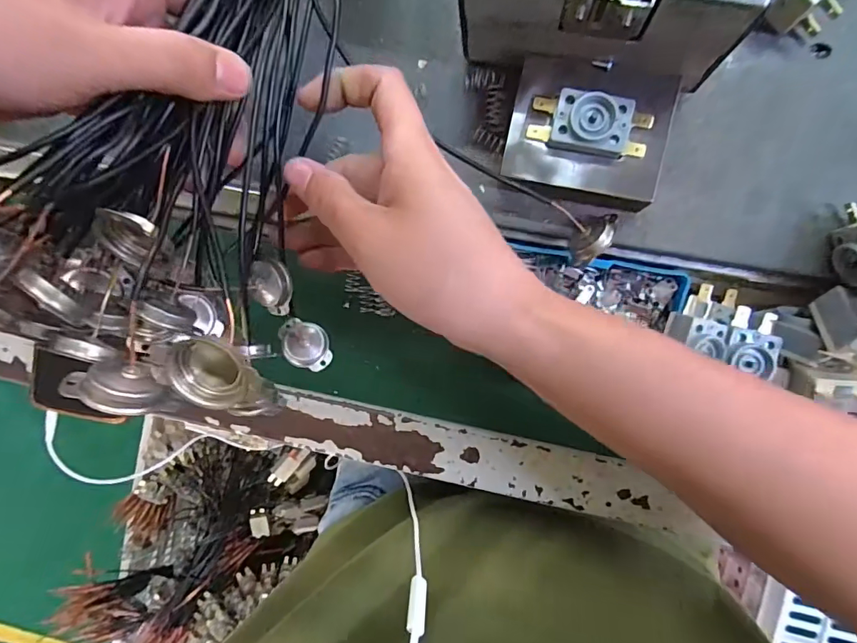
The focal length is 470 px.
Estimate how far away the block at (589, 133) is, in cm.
25.8
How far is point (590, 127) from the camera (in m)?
0.234
